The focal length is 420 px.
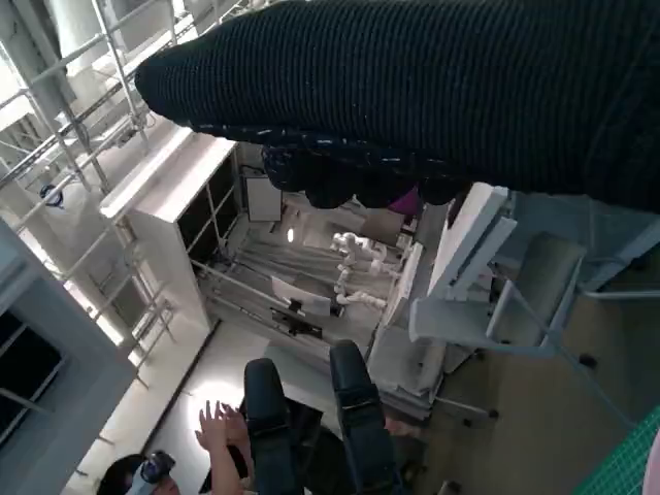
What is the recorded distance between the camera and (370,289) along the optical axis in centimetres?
432.1

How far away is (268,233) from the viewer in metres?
4.956

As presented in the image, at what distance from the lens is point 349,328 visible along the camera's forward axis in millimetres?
4290

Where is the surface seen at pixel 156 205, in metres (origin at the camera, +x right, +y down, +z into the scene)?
(-1.276, -0.298, 3.061)

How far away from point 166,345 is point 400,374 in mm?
2619

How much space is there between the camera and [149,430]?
12.622ft

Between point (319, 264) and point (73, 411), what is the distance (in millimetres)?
2643

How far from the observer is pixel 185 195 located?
3131 mm

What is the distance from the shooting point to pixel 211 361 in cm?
430.3

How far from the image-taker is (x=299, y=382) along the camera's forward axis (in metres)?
4.226

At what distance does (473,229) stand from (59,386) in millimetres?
2961

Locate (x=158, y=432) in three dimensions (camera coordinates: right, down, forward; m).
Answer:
(-1.606, 1.758, 3.887)

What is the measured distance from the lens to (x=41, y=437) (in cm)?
268.2
